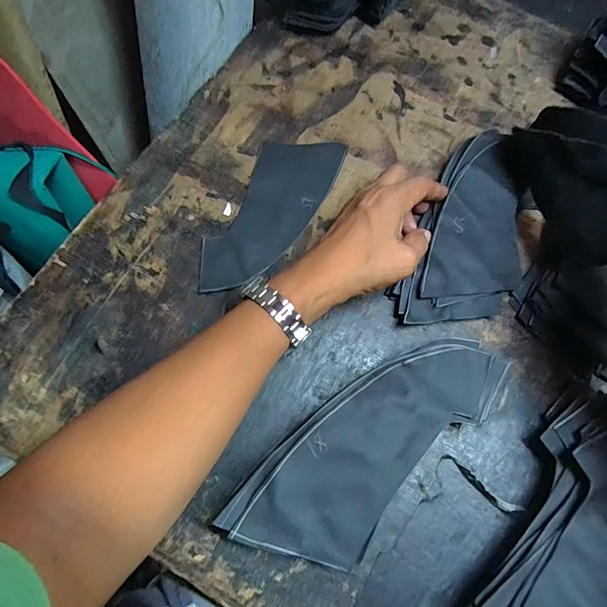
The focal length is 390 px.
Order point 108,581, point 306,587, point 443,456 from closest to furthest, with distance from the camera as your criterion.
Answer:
point 108,581 → point 306,587 → point 443,456

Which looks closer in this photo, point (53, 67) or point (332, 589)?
point (332, 589)

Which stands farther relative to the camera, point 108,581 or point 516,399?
point 516,399

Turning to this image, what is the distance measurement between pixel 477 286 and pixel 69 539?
305 mm

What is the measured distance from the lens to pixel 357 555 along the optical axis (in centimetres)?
23.7

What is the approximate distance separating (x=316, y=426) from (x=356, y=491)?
4.6 cm

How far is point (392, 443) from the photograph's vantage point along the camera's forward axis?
0.824 ft

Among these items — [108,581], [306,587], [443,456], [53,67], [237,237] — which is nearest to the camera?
[108,581]

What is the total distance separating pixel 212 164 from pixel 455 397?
275mm

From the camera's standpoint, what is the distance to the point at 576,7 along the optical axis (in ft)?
1.458

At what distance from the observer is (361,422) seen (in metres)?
0.254

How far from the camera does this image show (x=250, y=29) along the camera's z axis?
39.4 centimetres

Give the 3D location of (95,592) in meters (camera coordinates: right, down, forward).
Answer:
(-0.110, 0.153, 0.205)

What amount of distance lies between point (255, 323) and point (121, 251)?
147mm

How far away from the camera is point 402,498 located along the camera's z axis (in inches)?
10.83

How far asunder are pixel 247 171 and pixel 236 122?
0.053 m

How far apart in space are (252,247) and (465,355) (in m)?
0.182

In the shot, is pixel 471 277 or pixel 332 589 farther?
pixel 471 277

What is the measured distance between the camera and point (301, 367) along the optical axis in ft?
0.986

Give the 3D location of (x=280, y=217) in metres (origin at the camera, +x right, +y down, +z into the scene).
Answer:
(-0.019, -0.073, 0.331)

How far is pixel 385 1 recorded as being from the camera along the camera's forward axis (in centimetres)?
38.4

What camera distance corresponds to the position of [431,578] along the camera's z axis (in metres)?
0.260

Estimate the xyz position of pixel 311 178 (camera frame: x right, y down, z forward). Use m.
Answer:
(0.007, -0.112, 0.347)
